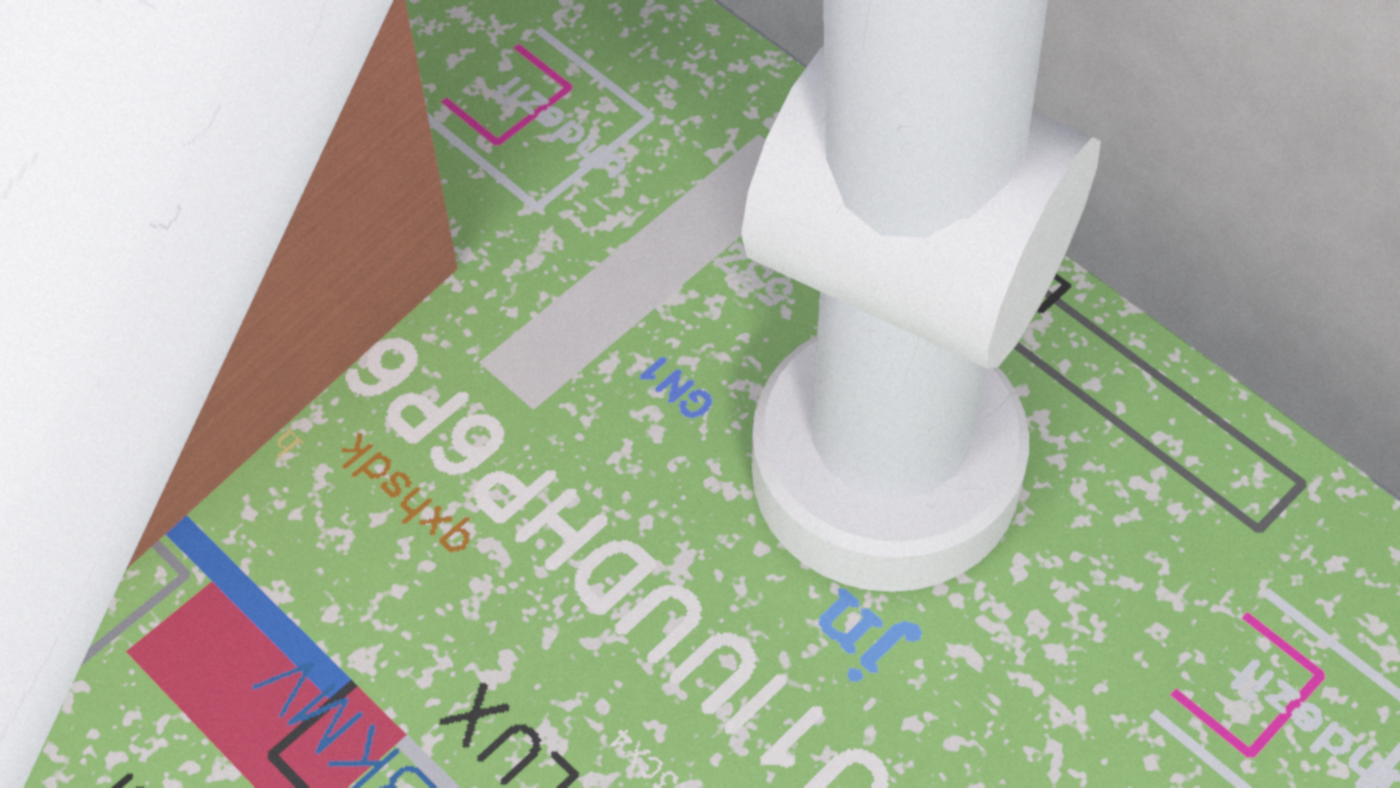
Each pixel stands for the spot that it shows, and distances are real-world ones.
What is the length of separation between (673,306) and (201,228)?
62.6cm

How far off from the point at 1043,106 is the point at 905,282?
30.97 inches

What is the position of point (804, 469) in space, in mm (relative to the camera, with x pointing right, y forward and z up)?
(37, 731, -27)

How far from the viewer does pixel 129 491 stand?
0.19 meters

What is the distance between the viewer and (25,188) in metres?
0.17

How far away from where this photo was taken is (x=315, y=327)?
0.76 meters

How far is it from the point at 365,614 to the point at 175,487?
8.3 cm

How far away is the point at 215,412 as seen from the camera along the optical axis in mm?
740

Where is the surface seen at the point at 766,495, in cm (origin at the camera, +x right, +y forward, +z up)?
(2.4, 73.9, -3.6)

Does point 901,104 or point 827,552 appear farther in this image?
point 827,552

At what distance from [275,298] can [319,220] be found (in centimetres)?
3.2

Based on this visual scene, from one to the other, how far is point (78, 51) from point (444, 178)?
677 mm

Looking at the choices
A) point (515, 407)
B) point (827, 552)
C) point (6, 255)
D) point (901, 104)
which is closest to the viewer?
point (6, 255)

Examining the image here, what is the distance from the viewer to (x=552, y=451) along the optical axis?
2.547 ft

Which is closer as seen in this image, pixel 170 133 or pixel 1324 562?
pixel 170 133

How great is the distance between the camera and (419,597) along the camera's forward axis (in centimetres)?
74.5

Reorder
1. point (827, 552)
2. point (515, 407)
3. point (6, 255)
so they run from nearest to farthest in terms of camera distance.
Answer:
point (6, 255)
point (827, 552)
point (515, 407)

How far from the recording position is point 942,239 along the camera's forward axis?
0.58 metres

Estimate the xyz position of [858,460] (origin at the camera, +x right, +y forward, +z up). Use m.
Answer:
(0.054, 0.707, -0.023)

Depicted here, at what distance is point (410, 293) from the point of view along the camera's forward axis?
2.631ft

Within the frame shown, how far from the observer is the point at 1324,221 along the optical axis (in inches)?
47.92

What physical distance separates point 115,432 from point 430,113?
27.20 inches

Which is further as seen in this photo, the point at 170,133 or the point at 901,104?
the point at 901,104
